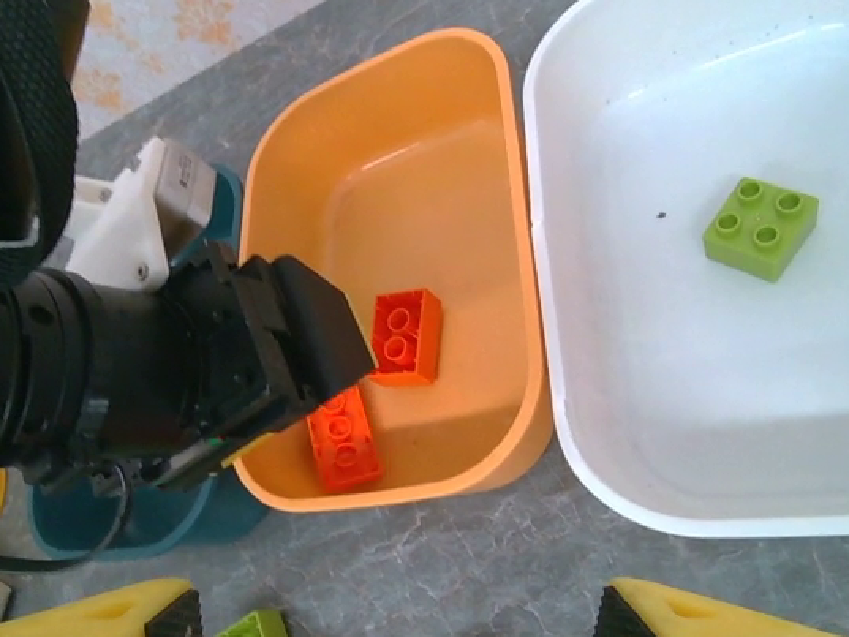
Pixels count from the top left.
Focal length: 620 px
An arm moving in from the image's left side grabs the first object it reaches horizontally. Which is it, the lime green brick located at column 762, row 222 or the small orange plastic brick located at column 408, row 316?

the small orange plastic brick

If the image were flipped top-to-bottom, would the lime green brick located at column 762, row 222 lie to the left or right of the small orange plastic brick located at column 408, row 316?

right

